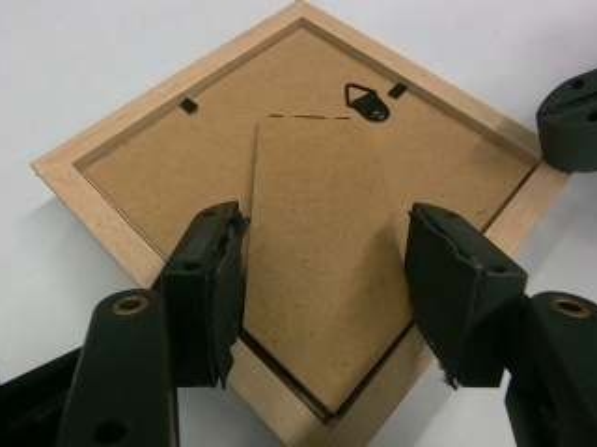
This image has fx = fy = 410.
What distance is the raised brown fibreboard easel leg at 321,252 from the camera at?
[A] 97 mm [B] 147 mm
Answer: A
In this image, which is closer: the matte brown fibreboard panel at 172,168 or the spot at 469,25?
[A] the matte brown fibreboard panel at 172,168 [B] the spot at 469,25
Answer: A
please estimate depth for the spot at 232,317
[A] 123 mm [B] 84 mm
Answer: B
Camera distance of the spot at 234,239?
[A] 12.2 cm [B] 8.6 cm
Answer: B
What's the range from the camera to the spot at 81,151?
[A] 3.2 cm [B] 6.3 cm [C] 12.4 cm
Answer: C
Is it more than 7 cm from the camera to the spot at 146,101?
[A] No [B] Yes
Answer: B
